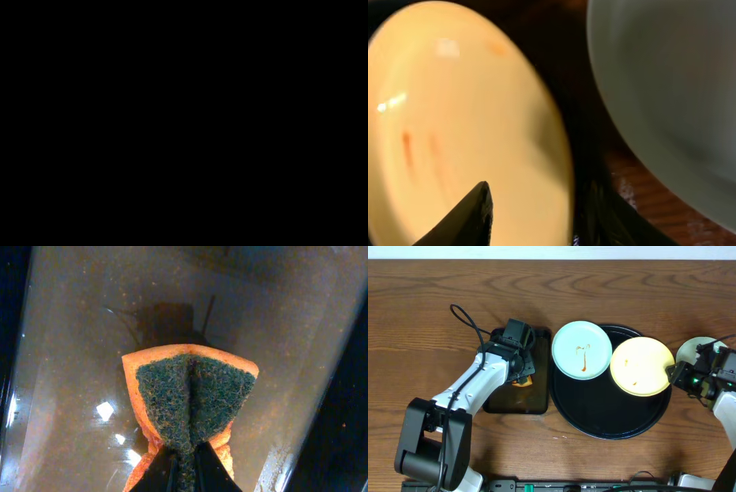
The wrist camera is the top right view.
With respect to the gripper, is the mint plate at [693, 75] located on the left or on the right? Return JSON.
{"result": "right"}
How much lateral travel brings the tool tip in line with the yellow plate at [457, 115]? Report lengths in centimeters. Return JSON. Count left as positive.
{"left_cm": 5.0}
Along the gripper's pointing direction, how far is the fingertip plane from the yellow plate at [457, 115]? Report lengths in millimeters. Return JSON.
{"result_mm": 77}
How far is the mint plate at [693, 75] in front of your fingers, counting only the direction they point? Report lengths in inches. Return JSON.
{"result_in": 1.5}
